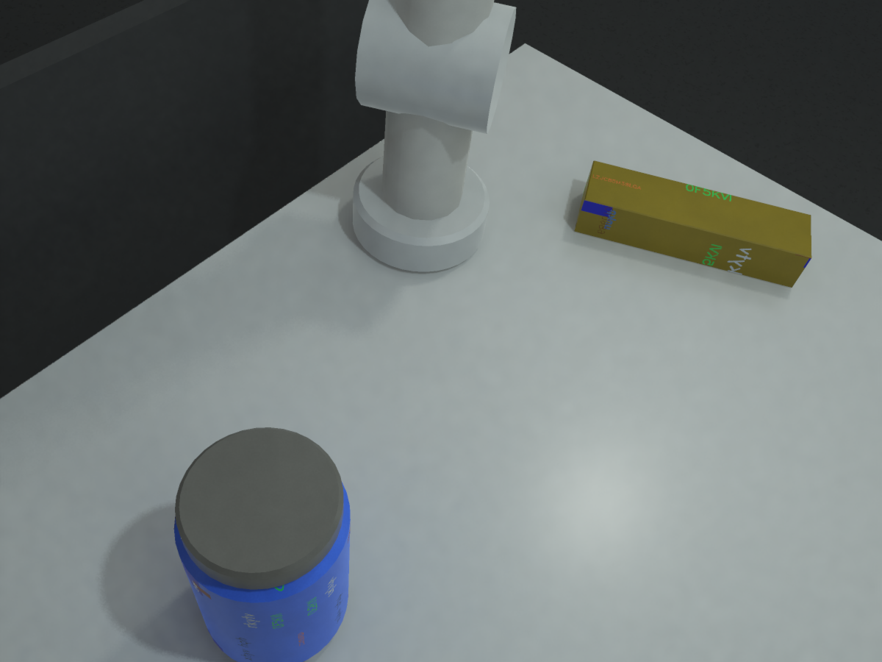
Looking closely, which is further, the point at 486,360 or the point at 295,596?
the point at 486,360

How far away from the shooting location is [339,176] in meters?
0.655

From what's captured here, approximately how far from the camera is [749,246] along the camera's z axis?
609mm

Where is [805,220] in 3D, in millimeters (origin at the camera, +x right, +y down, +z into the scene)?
(273, -83, 625)

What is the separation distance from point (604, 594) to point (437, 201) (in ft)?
0.904

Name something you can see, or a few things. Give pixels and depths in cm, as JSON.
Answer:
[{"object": "jar", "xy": [266, 543], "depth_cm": 34.1}]

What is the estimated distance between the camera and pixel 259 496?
1.159ft

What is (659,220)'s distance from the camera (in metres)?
0.612

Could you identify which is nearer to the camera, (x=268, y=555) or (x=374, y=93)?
(x=268, y=555)

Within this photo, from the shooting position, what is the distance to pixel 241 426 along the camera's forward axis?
0.513 meters

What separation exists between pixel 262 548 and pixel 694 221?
41.3cm

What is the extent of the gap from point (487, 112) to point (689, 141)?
0.301 metres

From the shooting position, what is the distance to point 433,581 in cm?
46.6

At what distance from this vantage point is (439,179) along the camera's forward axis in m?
0.557

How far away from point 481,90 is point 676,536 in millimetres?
286

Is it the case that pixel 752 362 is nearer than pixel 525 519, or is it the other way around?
pixel 525 519

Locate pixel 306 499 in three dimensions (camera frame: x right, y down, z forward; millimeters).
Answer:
(-57, 72, 354)

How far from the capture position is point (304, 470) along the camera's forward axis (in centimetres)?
36.3
